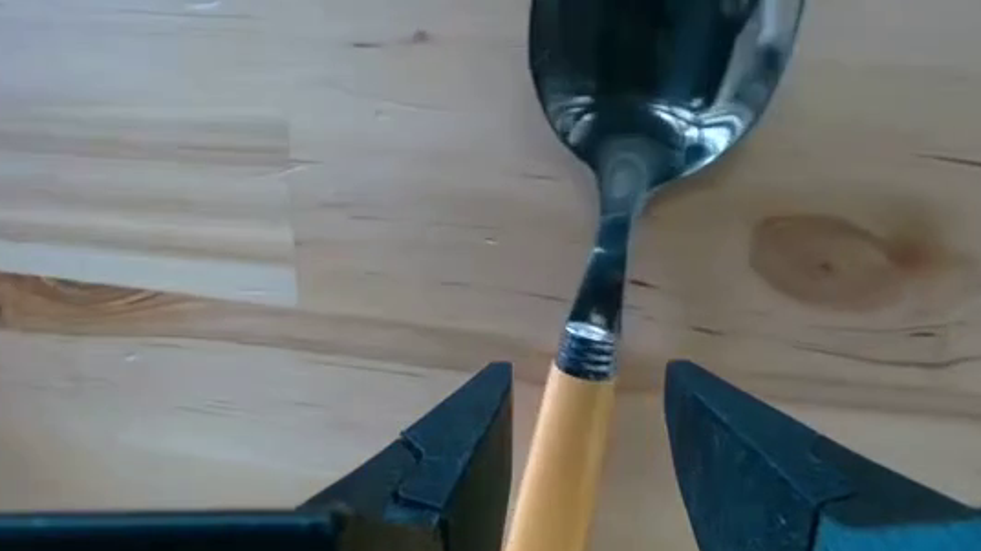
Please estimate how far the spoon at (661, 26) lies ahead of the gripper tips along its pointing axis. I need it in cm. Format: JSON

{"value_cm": 1.0}

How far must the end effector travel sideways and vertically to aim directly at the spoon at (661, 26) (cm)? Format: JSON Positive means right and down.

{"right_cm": 1.0, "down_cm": -6.1}

